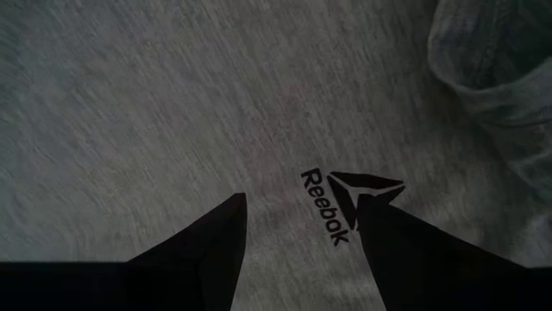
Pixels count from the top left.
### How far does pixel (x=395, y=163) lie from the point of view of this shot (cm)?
11 centimetres

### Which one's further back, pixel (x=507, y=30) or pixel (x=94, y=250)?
Pixel (x=94, y=250)

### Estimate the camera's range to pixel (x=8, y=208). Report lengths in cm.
17 centimetres

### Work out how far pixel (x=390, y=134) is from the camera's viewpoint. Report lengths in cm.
11 centimetres

